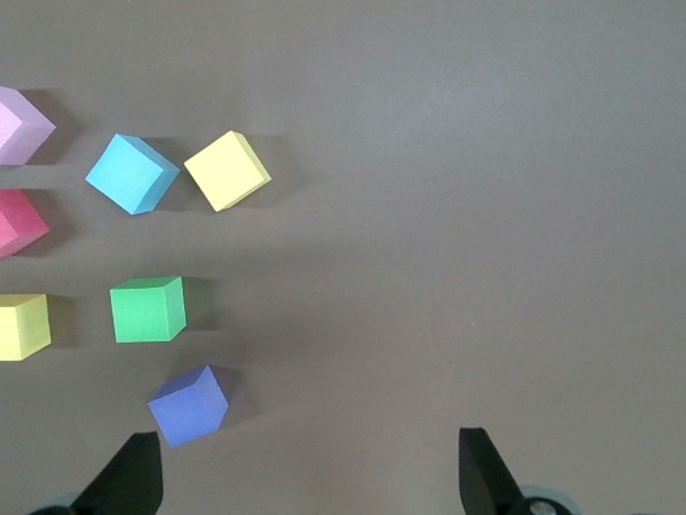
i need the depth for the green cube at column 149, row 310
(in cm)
Approximately 54.8 centimeters.
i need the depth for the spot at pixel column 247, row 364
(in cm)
Approximately 62.1 centimeters.
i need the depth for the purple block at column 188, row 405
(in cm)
Approximately 56.6 centimeters.
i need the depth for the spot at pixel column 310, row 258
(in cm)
Approximately 59.7 centimeters.
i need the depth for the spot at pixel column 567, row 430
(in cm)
Approximately 63.3 centimeters.
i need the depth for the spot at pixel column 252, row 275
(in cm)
Approximately 60.1 centimeters.
